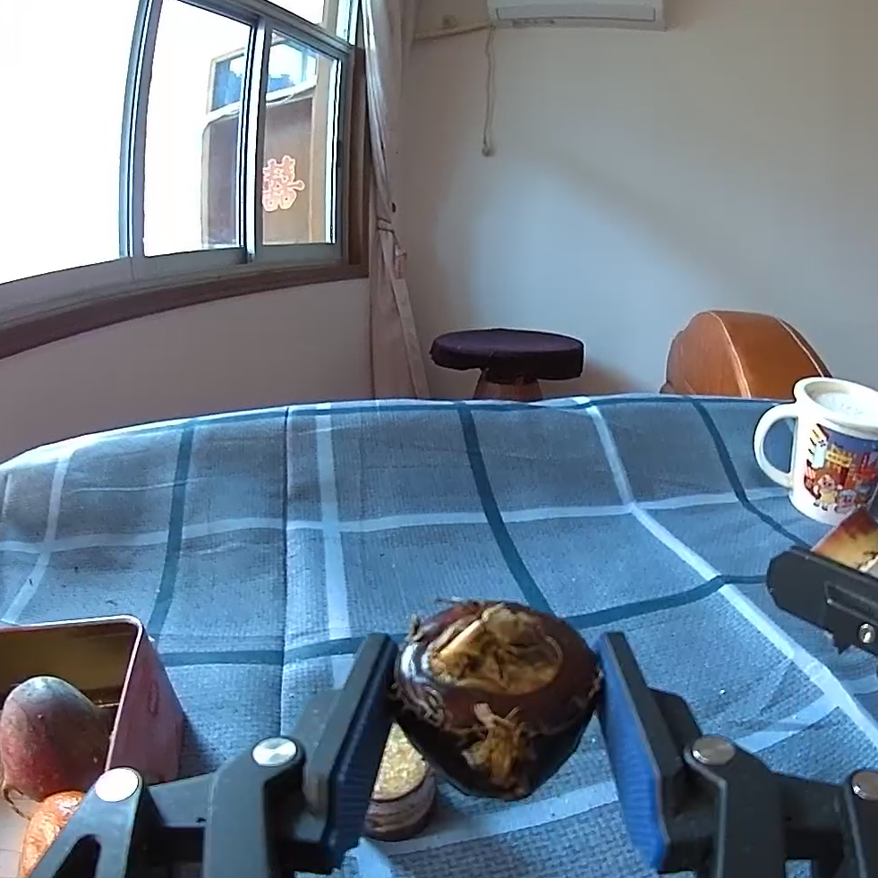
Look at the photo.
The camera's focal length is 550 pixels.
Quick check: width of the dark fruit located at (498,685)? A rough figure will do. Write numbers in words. four centimetres
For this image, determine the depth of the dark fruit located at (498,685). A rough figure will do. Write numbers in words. ten centimetres
